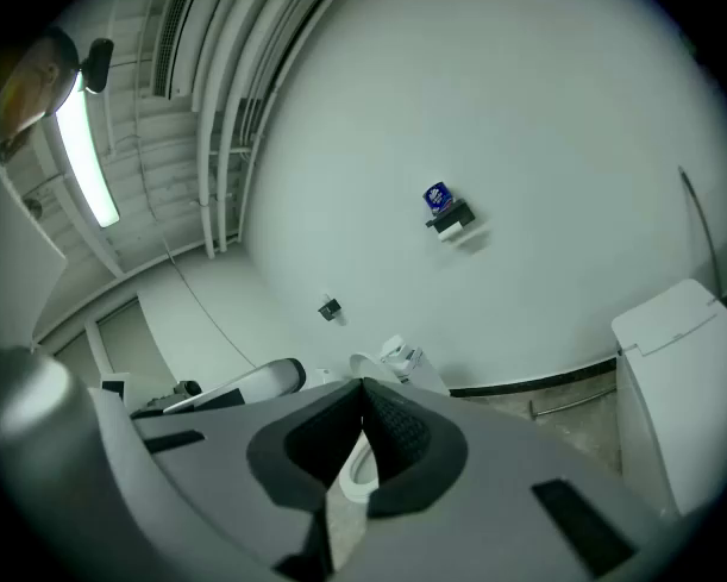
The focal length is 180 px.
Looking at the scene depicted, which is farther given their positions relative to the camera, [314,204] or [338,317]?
[338,317]

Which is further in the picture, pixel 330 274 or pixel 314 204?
pixel 330 274

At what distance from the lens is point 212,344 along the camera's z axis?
1648 mm

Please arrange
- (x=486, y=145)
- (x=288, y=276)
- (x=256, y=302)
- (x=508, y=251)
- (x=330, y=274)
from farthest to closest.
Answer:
(x=256, y=302), (x=288, y=276), (x=330, y=274), (x=508, y=251), (x=486, y=145)

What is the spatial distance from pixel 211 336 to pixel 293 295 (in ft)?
3.62

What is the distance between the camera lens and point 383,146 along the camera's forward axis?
703 millimetres

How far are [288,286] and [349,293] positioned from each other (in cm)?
92.0

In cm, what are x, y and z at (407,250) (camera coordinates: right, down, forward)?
(22.4, -20.6, 88.8)

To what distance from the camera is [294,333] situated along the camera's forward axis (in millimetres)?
2285

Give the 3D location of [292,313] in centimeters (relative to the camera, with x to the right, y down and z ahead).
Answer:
(-90.2, 28.7, 217.8)

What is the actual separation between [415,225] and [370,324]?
31.15 inches

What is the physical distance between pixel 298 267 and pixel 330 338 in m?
0.80

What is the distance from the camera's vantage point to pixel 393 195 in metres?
0.80

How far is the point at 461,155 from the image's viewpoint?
547mm

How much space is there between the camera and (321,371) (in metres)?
1.65

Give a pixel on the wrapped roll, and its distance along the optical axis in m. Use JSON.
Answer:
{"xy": [436, 196], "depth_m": 0.607}

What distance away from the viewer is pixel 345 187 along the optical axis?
93.1 cm

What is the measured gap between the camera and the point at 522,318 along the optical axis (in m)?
0.66

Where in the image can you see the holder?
(451, 219)
